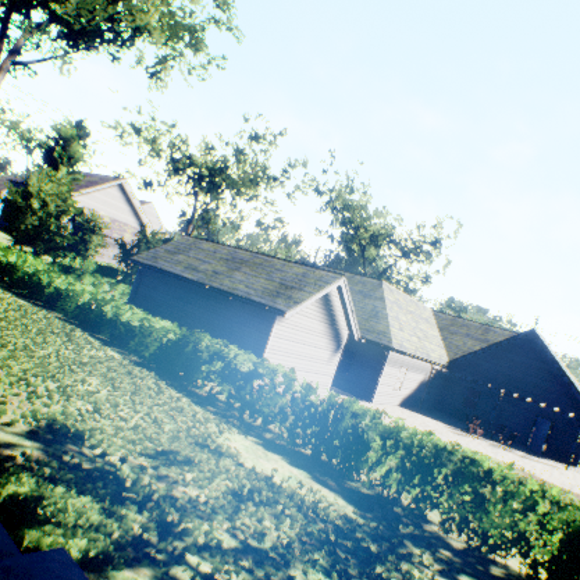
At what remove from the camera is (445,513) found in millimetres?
8582

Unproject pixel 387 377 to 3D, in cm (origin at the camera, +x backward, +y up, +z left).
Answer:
(-2546, -521, -580)

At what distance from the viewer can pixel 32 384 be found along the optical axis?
25.2 feet

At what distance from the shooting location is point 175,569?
4102 millimetres

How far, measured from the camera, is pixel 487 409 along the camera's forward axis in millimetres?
29790

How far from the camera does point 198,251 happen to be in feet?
79.5

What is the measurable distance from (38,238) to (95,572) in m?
33.0

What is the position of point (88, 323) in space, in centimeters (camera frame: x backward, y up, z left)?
(-1957, -150, 837)

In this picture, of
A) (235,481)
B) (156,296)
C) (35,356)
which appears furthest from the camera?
(156,296)

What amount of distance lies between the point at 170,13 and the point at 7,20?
7305 millimetres

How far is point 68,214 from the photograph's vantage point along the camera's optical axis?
157ft

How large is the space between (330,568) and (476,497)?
4392 millimetres

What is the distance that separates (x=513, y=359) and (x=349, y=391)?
12780mm

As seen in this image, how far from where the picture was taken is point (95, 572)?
3646 mm

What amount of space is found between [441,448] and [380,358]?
15.8m

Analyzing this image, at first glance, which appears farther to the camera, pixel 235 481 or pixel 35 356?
pixel 35 356

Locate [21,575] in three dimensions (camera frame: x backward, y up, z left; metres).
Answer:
(-1.96, -1.26, 1.17)

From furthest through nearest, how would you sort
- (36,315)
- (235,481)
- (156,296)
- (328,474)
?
(156,296) → (36,315) → (328,474) → (235,481)

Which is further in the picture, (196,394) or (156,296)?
(156,296)

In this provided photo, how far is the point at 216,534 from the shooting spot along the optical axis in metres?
5.32

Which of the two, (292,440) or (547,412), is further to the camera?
(547,412)

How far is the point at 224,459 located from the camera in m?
8.15

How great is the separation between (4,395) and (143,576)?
13.1 feet
